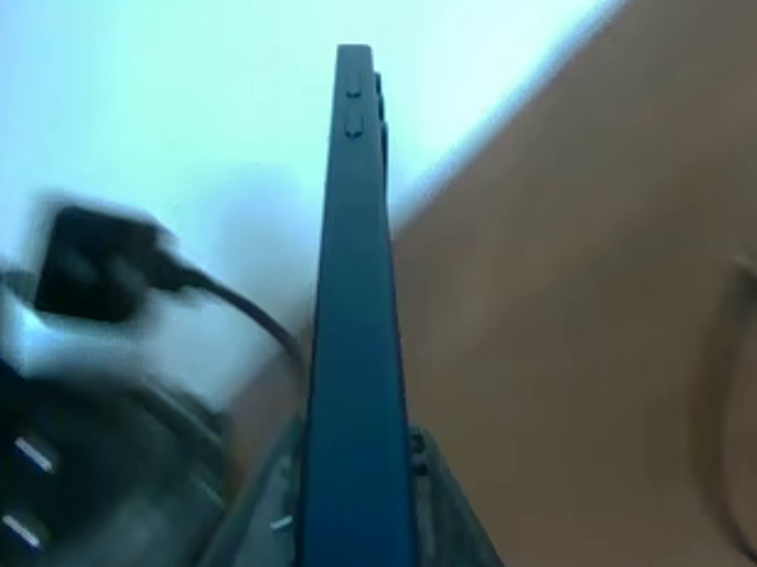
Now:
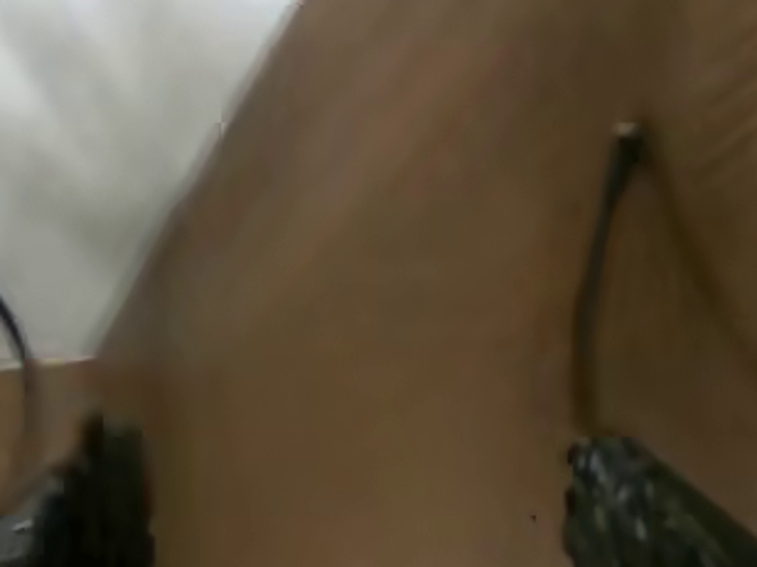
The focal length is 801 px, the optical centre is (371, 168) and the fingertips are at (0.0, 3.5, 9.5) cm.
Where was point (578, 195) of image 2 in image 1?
[703, 313]
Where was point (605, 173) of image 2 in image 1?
[729, 298]
